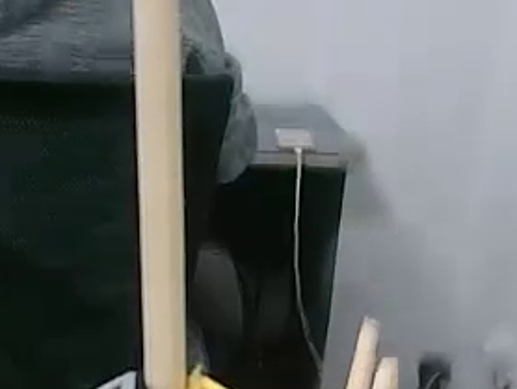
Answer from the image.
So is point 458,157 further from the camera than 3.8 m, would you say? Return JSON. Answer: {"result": false}
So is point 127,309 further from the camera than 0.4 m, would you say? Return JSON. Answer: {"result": true}
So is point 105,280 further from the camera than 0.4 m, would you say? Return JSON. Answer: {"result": true}
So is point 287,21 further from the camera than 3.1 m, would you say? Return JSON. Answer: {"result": false}
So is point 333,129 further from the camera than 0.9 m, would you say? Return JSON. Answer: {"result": true}
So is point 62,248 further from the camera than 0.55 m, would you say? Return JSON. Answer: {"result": true}
